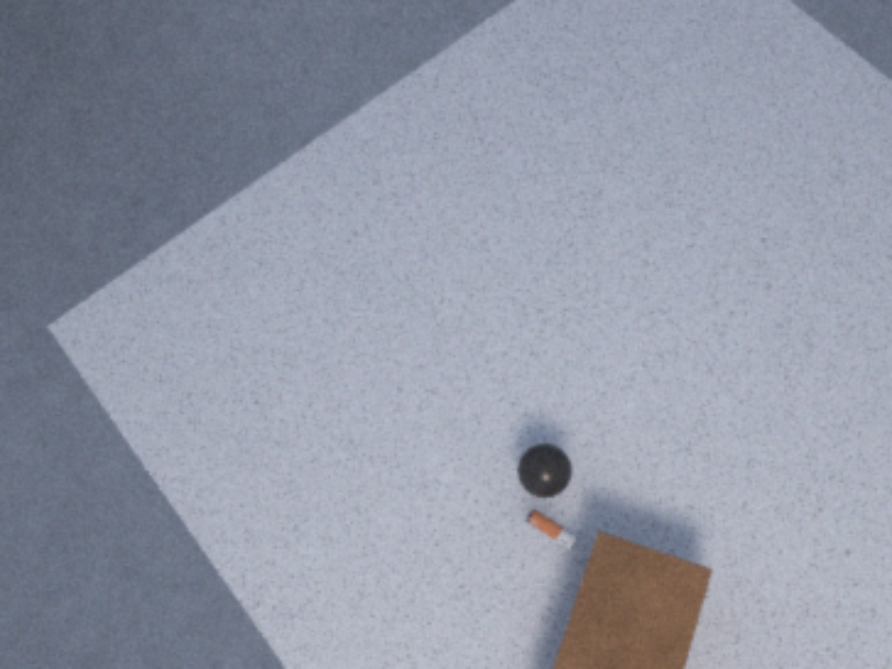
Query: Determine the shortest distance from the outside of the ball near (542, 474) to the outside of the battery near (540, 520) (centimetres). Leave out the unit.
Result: 1.6
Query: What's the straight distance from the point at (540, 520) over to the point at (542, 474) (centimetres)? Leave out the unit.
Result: 6.5
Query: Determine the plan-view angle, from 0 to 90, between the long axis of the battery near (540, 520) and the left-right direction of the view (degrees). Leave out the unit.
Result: 35
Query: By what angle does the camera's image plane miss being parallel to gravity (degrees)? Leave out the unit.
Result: 65
